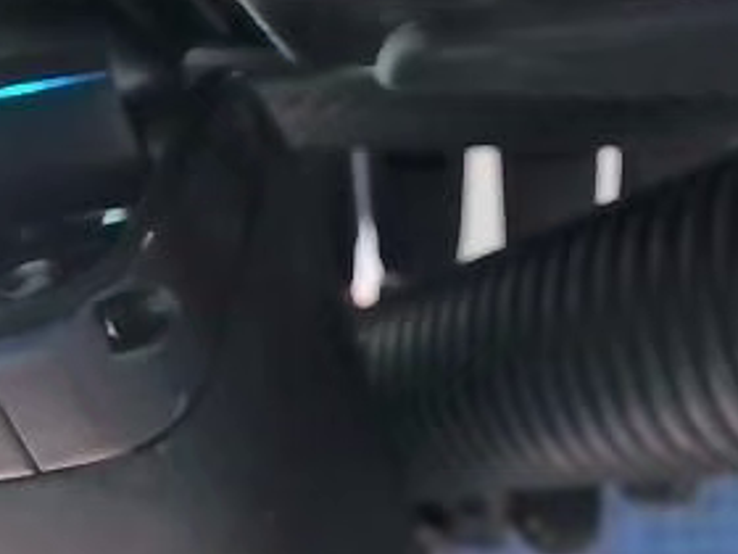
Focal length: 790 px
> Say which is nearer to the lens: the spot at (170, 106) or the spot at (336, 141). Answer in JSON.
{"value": "spot at (170, 106)"}
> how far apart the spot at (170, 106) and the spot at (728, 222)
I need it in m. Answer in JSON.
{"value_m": 0.053}
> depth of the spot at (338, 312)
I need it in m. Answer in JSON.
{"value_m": 0.080}
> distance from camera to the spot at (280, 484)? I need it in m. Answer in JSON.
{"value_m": 0.066}
